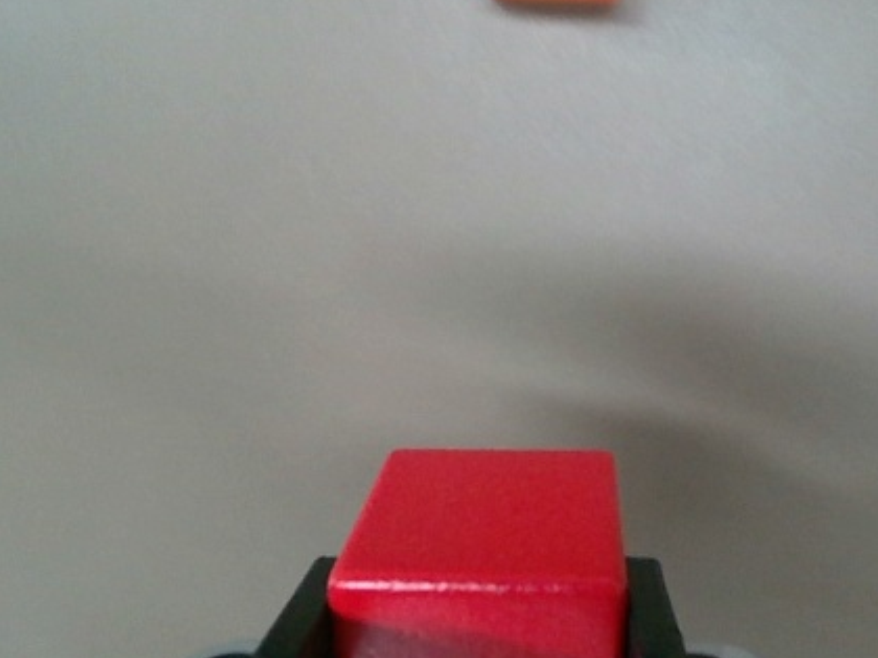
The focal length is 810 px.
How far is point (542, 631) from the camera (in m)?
0.133
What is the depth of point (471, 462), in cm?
17.0
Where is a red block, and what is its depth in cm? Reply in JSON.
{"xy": [479, 573], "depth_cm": 13.3}
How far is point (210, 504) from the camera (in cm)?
36.4
